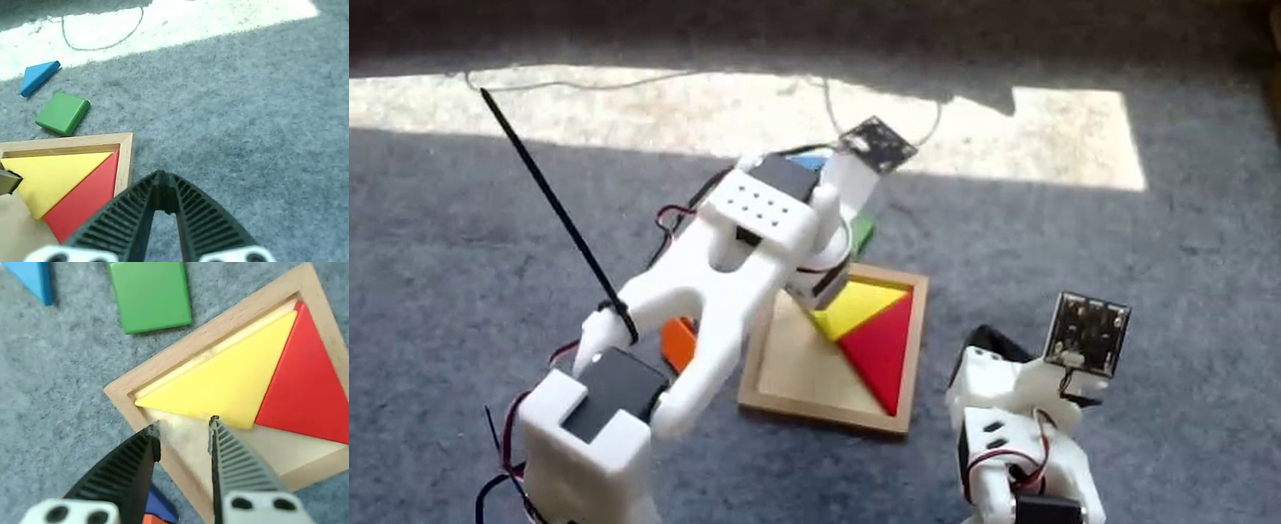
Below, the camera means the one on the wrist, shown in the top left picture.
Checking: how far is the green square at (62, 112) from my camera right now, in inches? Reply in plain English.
The distance between the lens and the green square at (62, 112) is 8.3 inches.
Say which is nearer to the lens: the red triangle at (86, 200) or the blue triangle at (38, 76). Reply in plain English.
Of the two, the red triangle at (86, 200) and the blue triangle at (38, 76), the one nearest the camera is the red triangle.
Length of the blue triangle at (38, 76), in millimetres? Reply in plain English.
The length of the blue triangle at (38, 76) is about 38 millimetres.
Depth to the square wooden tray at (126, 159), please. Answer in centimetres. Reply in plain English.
Seen from the camera, the square wooden tray at (126, 159) lies at a depth of 18.1 centimetres.
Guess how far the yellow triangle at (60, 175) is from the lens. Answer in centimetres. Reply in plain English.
The distance between the lens and the yellow triangle at (60, 175) is 18.2 centimetres.
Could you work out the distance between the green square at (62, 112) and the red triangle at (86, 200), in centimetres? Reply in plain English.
The Euclidean distance from the green square at (62, 112) to the red triangle at (86, 200) measures 8.5 centimetres.
